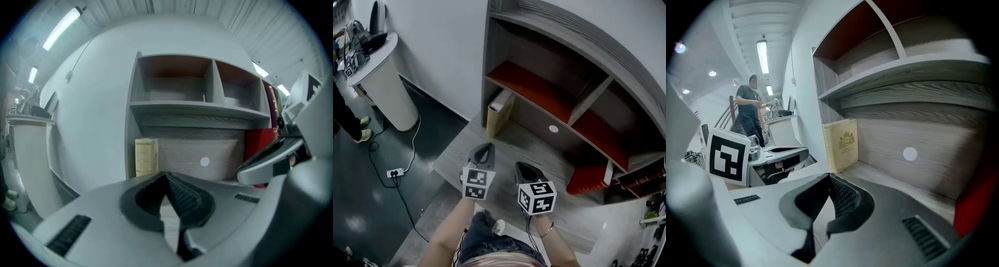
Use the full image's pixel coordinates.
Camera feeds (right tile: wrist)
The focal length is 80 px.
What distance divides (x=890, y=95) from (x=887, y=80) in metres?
0.06

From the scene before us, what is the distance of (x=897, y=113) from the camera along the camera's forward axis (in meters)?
0.20

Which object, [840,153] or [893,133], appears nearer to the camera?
[893,133]

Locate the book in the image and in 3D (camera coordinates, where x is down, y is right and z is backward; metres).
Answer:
(842, 144), at (0.041, 0.042, -0.315)

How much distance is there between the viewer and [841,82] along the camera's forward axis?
34.4cm

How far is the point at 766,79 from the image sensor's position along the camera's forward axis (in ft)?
7.22

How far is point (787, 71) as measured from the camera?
4.809 feet

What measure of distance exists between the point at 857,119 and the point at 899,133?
0.18m

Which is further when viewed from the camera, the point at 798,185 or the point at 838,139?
the point at 838,139

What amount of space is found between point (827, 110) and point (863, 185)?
1.056 ft

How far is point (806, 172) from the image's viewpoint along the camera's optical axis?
362mm

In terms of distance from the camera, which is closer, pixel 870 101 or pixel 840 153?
pixel 870 101

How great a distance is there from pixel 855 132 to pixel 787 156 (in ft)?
0.98

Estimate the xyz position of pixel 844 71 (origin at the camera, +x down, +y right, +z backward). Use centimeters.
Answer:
(-29.3, 5.8, -31.1)

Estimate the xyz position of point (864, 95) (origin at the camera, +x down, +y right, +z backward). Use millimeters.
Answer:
(-143, 120, -259)

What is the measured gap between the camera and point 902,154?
214 millimetres

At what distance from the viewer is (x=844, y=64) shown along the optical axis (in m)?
0.29

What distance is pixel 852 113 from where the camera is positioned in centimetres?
35.7
